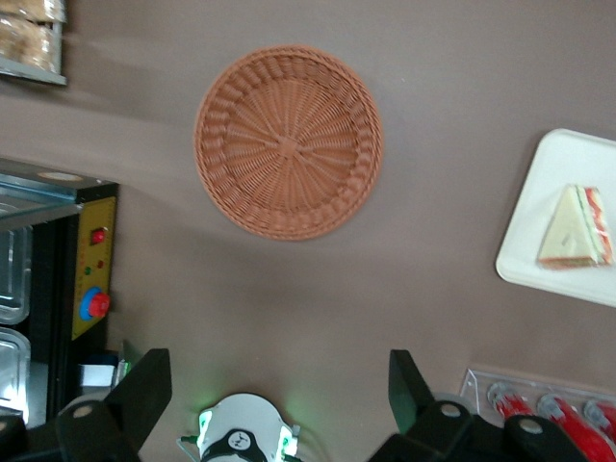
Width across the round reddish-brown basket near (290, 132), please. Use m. 0.290
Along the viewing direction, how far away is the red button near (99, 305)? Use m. 0.624
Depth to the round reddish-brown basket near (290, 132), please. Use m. 0.611
